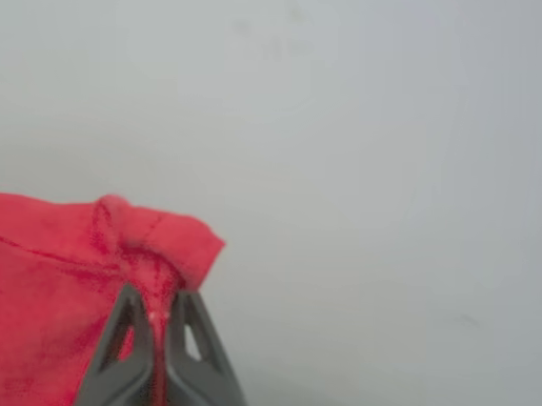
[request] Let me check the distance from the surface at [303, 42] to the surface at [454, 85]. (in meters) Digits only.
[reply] 0.125
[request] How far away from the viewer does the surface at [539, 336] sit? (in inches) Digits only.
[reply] 20.3
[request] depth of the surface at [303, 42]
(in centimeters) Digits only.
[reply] 47.3
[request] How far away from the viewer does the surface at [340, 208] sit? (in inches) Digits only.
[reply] 20.4
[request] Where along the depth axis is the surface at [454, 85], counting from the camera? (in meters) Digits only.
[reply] 0.457
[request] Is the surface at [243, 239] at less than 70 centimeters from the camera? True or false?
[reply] True.
